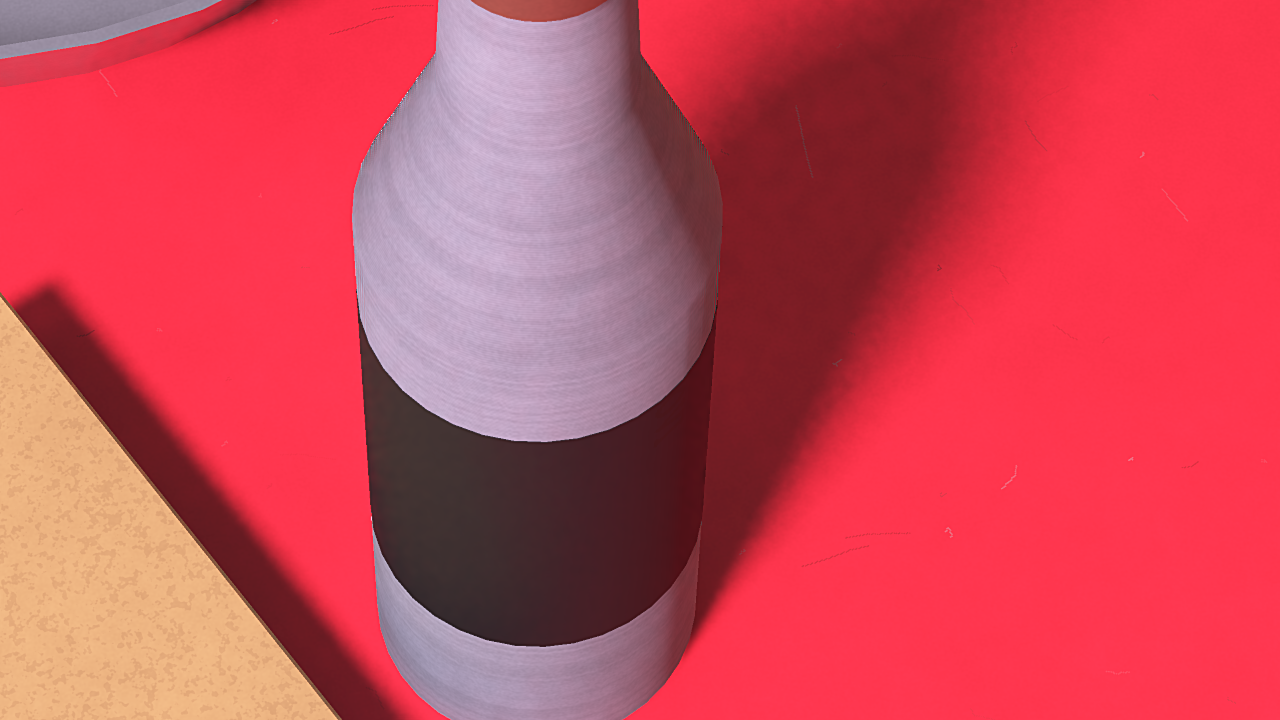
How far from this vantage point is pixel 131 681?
808 millimetres

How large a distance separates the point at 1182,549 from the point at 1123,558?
0.012 metres

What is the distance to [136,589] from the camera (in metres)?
0.817

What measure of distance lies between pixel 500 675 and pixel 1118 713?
11.8 centimetres

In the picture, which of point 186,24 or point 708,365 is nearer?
point 708,365

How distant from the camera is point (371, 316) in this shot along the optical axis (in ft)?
2.382

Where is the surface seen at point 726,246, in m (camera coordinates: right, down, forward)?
(0.017, -0.022, 0.882)

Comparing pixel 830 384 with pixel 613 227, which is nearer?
pixel 613 227

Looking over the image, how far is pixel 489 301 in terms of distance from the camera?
0.700 m

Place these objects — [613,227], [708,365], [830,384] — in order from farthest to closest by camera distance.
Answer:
1. [830,384]
2. [708,365]
3. [613,227]

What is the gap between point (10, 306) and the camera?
2.780 feet

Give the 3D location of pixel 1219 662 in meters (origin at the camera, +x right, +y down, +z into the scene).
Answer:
(0.109, 0.057, 0.839)

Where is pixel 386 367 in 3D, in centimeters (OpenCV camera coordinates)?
(-4.2, 0.1, 73.3)

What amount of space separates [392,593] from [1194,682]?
0.499ft

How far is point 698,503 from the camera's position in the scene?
2.594 feet

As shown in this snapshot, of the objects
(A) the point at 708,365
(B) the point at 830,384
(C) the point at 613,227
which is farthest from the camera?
(B) the point at 830,384

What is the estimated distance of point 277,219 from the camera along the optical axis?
0.883 m

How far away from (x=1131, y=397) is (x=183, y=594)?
0.620 feet

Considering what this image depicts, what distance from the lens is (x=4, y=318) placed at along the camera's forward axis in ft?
2.773

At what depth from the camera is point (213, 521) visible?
2.786 feet

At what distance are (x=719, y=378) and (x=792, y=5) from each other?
0.292ft

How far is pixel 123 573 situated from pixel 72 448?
1.11 inches

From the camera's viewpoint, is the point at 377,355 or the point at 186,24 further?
the point at 186,24
